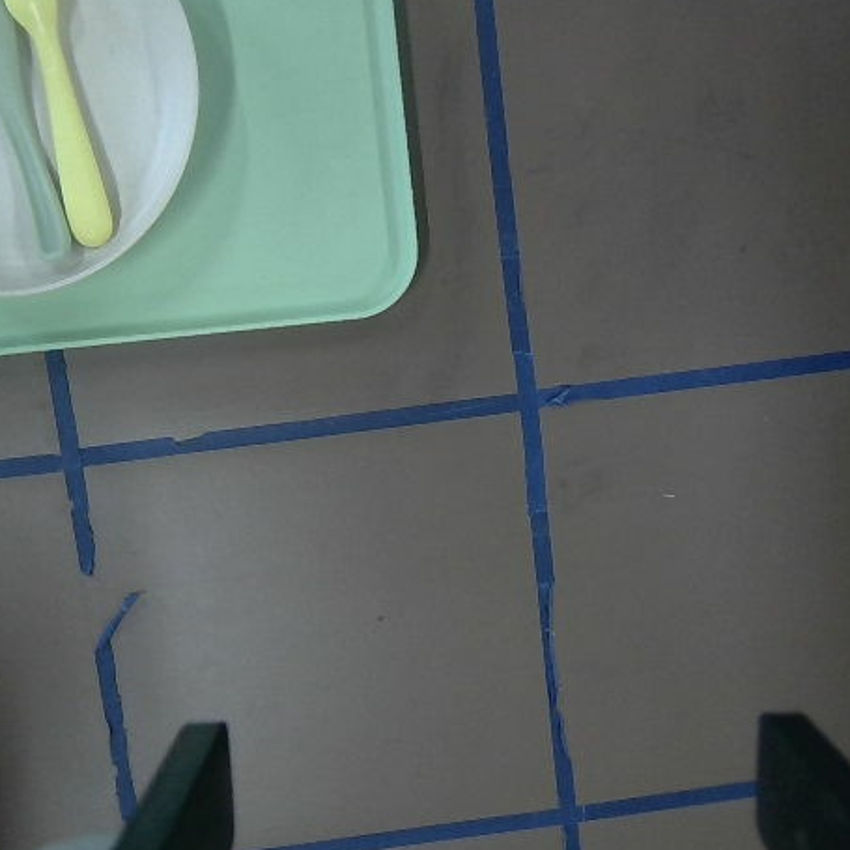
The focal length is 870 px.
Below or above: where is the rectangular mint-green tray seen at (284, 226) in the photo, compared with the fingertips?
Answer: above
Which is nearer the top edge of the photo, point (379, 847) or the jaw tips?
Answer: the jaw tips
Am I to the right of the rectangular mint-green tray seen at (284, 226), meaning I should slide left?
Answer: yep
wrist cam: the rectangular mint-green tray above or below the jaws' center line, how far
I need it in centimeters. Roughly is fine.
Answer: up 13 centimeters
